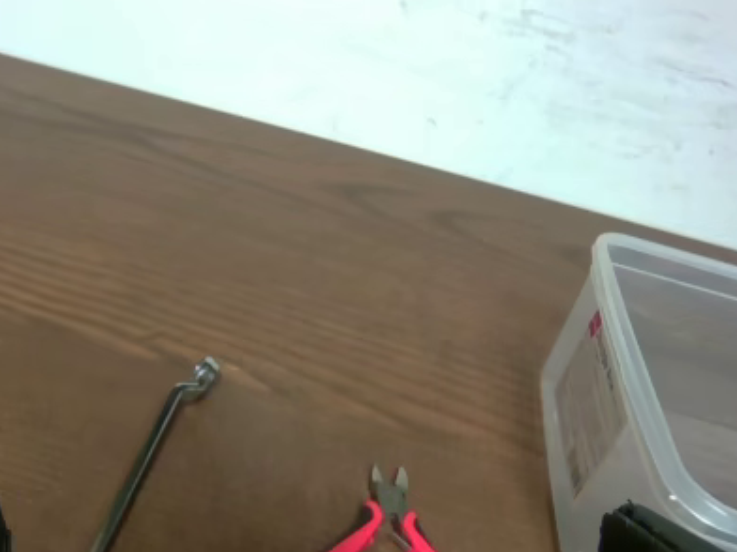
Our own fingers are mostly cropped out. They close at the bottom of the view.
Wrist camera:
The metal wrench at x=187, y=391: left or right of the hand? -> left
Looking down the gripper's axis, how far ahead of the tips is the metal wrench at x=187, y=391? Measure in centimetres. Roughly is fine. Number only. -> 19
